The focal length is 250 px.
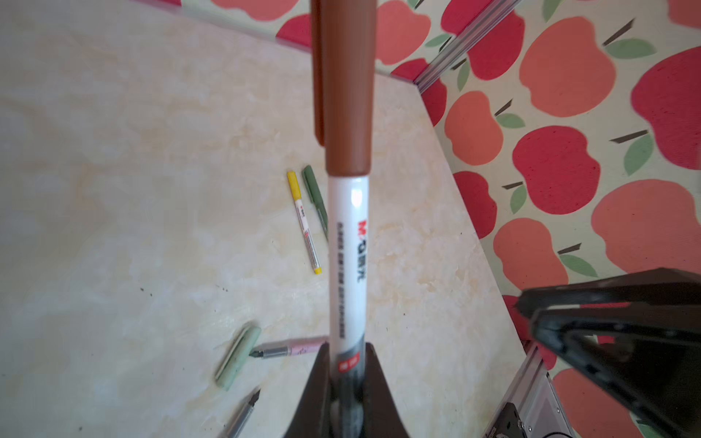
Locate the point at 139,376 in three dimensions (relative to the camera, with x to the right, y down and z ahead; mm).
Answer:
(-176, 130, 210)

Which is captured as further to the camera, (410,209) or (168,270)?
(410,209)

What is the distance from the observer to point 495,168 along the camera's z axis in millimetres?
630

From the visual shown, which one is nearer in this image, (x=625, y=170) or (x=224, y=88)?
(x=224, y=88)

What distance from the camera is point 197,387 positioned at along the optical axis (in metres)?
0.23

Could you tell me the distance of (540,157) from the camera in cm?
56.0

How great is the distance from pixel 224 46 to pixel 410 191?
0.40 m

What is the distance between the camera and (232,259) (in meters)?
0.28

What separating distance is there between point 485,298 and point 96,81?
2.374 ft

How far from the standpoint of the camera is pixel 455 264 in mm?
528

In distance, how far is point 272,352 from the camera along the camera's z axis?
10.51 inches

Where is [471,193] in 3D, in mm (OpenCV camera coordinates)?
(355, -52, 685)

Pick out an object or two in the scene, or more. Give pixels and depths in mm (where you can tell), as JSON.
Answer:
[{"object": "white pen", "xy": [348, 257], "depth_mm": 60}, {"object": "brown cap", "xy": [343, 87]}]

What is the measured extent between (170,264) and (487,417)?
550 mm

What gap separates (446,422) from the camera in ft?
1.25

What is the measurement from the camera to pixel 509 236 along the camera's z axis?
0.63 metres

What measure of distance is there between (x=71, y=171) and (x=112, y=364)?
6.59 inches

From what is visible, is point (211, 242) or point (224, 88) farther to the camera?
point (224, 88)
